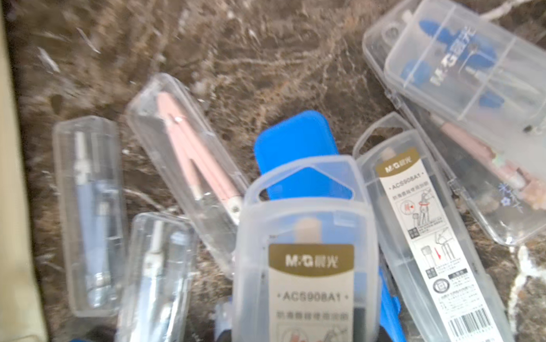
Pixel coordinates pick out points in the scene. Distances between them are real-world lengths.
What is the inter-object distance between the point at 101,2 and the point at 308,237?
26.0 centimetres

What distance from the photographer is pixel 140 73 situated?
222 mm

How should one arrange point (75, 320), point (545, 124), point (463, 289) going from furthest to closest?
1. point (75, 320)
2. point (463, 289)
3. point (545, 124)

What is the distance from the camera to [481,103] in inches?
4.61

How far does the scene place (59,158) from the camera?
0.223 m

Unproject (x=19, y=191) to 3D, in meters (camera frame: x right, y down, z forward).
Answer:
(-0.205, 0.017, 0.240)

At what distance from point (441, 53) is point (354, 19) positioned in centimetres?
6.8

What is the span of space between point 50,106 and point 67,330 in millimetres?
176

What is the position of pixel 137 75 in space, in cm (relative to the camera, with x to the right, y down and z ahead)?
(-10.2, -6.7, 22.3)

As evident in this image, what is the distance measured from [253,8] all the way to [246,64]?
0.036 metres

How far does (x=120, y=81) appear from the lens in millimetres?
227

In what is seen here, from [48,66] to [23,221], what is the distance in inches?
4.79

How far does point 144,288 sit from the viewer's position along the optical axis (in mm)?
198

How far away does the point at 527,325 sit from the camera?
13.0cm

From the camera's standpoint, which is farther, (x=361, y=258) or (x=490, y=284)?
(x=490, y=284)

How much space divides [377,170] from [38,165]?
278 millimetres

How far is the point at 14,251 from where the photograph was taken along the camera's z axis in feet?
0.754

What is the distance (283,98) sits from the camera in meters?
0.184

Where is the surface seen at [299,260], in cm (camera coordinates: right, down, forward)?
(0.8, 2.3, 7.0)

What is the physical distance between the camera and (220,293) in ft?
0.622

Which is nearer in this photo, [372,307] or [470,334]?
[372,307]

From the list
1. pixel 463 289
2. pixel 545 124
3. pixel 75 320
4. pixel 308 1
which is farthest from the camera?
pixel 75 320
